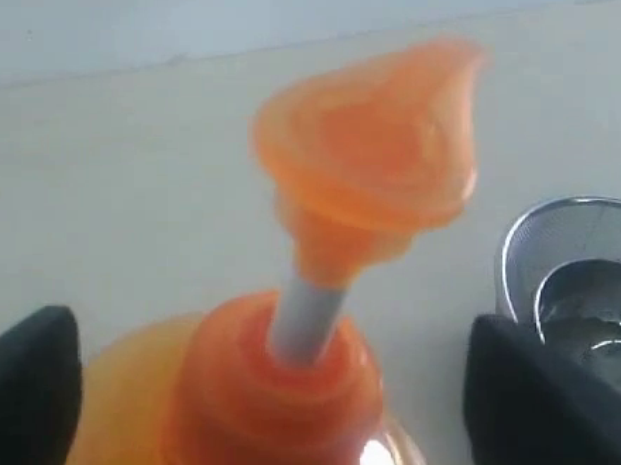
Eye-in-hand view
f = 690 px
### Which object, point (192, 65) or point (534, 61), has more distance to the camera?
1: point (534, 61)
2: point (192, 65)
1

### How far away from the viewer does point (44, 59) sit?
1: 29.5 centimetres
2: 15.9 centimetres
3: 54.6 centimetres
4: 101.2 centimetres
3

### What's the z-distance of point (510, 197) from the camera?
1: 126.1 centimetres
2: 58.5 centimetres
2

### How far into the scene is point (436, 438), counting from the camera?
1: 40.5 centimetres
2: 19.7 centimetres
1

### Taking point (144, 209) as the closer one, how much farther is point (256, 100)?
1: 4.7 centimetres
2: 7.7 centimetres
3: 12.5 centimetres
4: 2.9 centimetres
3

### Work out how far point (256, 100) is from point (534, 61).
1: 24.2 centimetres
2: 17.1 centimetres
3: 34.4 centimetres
3

